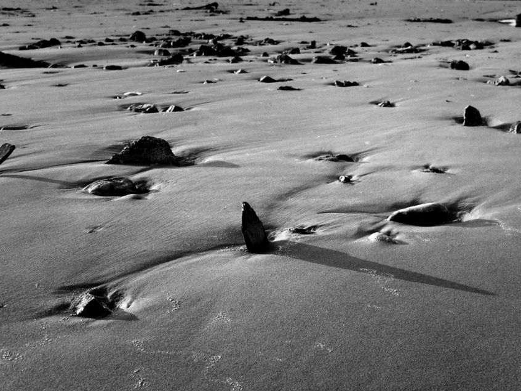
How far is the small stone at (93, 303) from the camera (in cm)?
175.5
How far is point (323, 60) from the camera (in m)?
6.11
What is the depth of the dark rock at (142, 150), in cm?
295.7
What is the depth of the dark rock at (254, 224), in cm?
211.7
